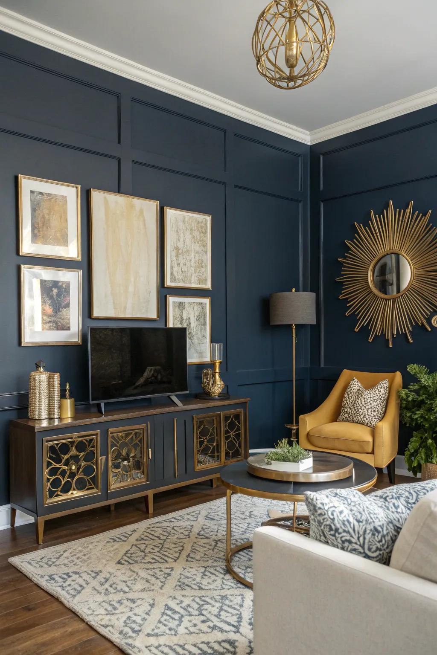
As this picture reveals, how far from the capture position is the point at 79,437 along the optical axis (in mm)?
3223

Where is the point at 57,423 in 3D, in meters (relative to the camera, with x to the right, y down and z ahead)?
(-0.96, 0.57, 3.11)

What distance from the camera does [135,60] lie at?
398cm

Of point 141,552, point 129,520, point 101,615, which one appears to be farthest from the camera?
point 129,520

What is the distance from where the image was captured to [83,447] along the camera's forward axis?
3.30 metres

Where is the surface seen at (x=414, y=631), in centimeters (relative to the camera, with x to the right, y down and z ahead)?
(45, 71, 121)

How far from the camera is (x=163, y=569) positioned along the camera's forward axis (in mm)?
2660

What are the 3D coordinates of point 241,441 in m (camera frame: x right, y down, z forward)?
(0.19, 0.93, 4.29)

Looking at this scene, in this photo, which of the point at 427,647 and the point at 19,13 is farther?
the point at 19,13

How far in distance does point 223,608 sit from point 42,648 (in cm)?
74

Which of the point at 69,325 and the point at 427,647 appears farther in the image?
the point at 69,325

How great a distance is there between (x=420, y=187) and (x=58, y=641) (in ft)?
14.2

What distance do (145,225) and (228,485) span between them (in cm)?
229

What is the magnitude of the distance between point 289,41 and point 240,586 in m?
2.51

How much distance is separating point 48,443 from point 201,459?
1.28m

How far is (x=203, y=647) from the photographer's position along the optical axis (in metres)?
1.99

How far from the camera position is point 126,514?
11.6 ft

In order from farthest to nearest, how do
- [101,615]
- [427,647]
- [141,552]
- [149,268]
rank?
[149,268] > [141,552] > [101,615] > [427,647]

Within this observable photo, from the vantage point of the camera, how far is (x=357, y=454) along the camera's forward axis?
4078 millimetres

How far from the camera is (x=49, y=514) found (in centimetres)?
308

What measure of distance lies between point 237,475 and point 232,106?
346 centimetres

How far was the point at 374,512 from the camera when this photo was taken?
58.6 inches
